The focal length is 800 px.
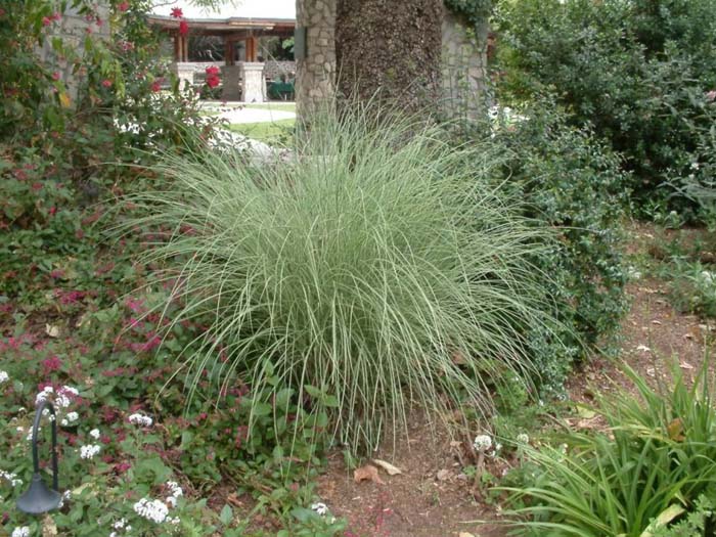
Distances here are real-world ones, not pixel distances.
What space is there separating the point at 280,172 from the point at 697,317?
265cm

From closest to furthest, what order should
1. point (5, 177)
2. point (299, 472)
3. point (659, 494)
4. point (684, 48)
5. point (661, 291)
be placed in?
point (659, 494), point (299, 472), point (5, 177), point (661, 291), point (684, 48)

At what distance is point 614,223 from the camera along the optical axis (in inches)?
162

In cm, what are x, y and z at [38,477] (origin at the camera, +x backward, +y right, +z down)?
(-220, -88, 58)

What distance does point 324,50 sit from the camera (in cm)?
1100

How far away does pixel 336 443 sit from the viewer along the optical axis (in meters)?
3.18

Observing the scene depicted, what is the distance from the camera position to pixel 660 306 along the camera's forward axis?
4.80 meters

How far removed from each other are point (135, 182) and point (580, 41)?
451 centimetres

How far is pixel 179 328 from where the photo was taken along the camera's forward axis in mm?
3098

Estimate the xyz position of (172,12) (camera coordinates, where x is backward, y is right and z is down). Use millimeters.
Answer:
(-5406, -1262, -1739)

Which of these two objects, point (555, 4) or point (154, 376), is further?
point (555, 4)

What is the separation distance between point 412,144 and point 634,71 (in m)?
3.81

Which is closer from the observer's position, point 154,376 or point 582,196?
point 154,376

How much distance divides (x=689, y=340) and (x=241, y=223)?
262 cm

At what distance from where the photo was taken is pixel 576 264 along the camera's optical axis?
12.6 ft

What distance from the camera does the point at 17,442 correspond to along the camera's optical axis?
257cm

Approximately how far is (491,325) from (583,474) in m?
1.10

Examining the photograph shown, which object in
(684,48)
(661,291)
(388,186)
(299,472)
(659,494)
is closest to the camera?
(659,494)

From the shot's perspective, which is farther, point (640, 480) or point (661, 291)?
point (661, 291)

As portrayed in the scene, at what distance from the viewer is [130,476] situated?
96.3 inches

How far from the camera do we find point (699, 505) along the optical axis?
87.8 inches

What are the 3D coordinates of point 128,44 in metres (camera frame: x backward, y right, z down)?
(-5.03, -1.45, -1.42)

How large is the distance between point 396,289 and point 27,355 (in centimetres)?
142
